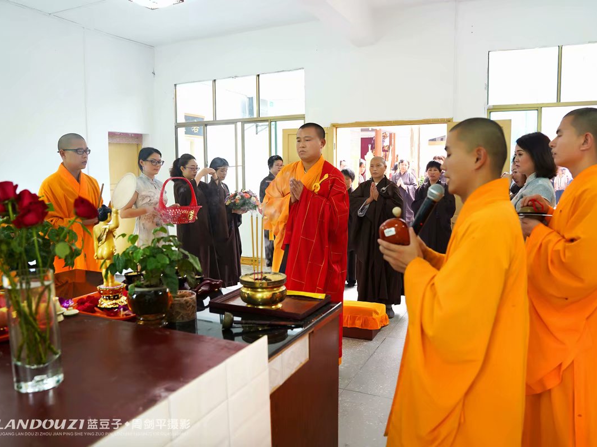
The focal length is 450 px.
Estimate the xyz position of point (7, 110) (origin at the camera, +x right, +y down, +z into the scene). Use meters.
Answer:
(-3.70, -1.44, 5.87)

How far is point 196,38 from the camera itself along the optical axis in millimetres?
7628

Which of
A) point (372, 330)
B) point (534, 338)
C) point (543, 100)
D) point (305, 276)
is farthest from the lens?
point (543, 100)

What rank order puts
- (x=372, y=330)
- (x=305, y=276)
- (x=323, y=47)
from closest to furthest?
(x=305, y=276) < (x=372, y=330) < (x=323, y=47)

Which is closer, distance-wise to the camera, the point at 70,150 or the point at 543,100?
the point at 70,150

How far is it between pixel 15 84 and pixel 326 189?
5.08 m

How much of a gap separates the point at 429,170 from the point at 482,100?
55.8 inches

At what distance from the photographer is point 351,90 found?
20.9ft

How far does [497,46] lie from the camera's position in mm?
5571

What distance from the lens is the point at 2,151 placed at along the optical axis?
5.83m

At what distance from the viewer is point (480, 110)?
5716 mm

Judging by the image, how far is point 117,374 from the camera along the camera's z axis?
3.50 ft

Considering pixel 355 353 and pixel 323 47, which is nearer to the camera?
pixel 355 353

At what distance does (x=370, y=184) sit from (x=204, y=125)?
13.6 ft

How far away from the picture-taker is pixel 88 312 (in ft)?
5.40

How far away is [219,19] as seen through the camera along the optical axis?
6645 millimetres

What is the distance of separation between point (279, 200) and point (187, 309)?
1765mm

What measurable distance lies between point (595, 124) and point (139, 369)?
1809 millimetres

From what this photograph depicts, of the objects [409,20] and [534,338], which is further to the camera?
[409,20]

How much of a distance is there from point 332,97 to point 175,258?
549cm

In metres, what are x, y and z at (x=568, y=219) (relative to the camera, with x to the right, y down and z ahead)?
(1.02, -0.02, 1.68)

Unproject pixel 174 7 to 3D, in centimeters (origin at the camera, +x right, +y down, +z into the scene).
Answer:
(-167, -291, 614)

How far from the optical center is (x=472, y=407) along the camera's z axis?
4.51 feet
